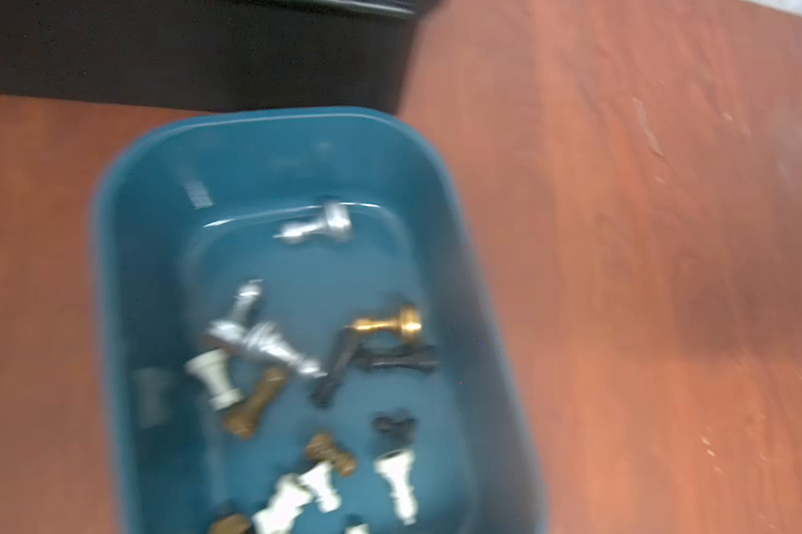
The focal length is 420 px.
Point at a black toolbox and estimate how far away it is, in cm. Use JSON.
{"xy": [201, 29], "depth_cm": 21.0}
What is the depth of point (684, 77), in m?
0.394
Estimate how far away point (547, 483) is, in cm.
25.8
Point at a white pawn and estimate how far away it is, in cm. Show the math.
Location: (205, 367)
Opposite edges: (202, 353), (228, 407)
Apparent size = √((228 - 202)² + (407 - 353)²) = 60 px
True size ≈ 3.0 cm
Distance from the camera = focal length · true size / apparent size = 420 · 3.0 / 60 = 21.0 cm
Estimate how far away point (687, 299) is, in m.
0.320
